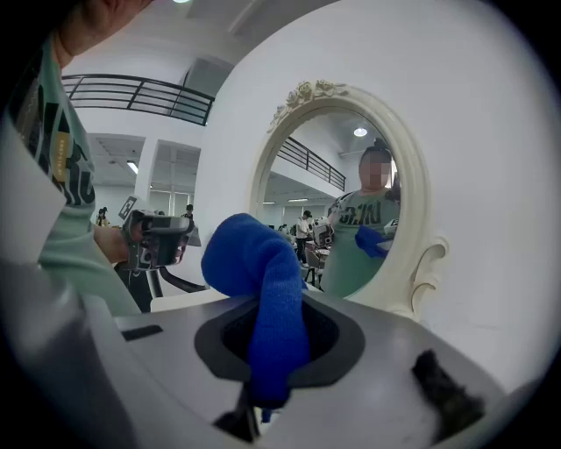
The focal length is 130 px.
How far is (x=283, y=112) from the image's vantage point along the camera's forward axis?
0.357m

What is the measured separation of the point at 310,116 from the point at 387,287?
0.476 meters

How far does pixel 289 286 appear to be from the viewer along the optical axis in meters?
0.084

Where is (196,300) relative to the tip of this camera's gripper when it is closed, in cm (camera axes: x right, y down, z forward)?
(-39.6, 30.1, 40.7)

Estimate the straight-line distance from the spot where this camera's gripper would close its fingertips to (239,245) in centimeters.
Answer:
4.7

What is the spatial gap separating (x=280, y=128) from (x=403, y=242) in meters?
0.467

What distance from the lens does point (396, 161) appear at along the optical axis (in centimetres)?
17.1

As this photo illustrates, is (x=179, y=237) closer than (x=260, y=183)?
Yes

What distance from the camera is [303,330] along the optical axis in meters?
0.068

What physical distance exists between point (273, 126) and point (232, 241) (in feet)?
1.499

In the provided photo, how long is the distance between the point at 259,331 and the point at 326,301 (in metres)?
0.046

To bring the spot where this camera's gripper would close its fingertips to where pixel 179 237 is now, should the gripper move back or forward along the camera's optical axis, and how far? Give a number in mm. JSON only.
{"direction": "forward", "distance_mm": 93}

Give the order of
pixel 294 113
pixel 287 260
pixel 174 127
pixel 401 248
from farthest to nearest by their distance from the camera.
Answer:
pixel 174 127, pixel 294 113, pixel 401 248, pixel 287 260

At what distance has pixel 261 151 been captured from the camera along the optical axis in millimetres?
450

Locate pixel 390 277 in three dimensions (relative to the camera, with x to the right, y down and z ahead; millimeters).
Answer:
(177, 86, 173)

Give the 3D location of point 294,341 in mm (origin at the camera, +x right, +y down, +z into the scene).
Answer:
(7, 66, 61)

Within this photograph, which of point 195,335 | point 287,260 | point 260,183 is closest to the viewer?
point 195,335

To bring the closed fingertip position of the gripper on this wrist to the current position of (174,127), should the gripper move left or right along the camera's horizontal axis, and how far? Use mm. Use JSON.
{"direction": "left", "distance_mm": 1827}

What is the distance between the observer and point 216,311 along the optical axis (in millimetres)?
65

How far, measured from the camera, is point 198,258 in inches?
30.55

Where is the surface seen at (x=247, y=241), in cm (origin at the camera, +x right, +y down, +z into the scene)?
(-3.0, 1.4, 11.1)

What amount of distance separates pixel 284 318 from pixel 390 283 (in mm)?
209

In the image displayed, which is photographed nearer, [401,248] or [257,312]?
[257,312]

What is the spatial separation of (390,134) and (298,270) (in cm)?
27.3

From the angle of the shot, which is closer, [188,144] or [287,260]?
[287,260]

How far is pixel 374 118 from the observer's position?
18.6 centimetres

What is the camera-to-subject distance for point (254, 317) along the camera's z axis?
0.247 ft
